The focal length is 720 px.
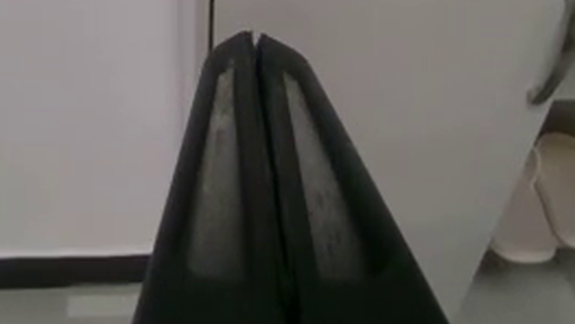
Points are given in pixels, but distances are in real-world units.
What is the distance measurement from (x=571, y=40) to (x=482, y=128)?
3.28 inches

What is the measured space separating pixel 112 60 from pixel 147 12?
2.92 inches

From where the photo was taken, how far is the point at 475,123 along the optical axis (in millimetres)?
497

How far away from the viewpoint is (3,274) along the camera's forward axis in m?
0.995

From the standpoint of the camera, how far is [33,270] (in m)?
0.996

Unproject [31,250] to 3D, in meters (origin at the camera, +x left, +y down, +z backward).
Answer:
(0.357, 0.123, -0.974)

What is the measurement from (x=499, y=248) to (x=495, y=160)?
216 millimetres

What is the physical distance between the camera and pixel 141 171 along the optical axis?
887 mm

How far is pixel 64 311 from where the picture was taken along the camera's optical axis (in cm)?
101.0

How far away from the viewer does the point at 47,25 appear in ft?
2.299

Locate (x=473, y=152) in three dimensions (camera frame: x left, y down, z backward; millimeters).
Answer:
(-127, -9, -520)

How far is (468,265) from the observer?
0.634 metres

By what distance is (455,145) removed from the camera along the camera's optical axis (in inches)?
20.14

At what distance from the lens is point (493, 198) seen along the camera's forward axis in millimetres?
567

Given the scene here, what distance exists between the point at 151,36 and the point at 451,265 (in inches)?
14.40

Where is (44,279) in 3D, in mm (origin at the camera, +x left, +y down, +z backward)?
(350, 167, -1011)
